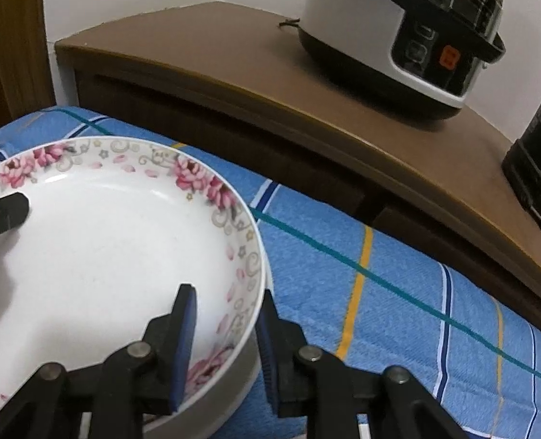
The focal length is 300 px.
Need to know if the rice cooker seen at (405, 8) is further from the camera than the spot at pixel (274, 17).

No.

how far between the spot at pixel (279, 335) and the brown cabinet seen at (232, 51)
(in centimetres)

27.6 centimetres.

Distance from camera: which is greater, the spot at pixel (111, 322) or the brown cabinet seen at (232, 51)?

The brown cabinet seen at (232, 51).

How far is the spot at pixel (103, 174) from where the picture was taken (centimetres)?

16.1 centimetres.

